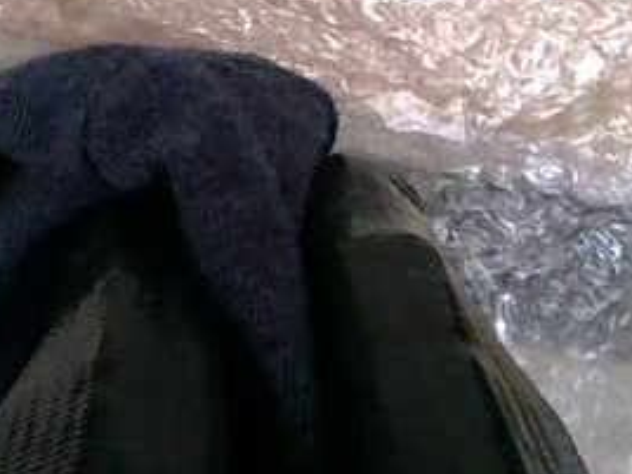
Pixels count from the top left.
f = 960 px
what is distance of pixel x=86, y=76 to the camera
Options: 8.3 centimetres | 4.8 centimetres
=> 8.3 centimetres
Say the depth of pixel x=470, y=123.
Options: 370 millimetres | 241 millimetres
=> 241 millimetres
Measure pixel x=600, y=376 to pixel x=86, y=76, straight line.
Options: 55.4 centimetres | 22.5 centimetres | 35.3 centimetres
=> 22.5 centimetres
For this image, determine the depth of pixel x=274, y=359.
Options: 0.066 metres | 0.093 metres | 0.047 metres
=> 0.066 metres
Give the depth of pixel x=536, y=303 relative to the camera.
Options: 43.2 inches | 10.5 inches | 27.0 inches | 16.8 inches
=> 10.5 inches
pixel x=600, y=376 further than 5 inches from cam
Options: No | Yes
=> Yes
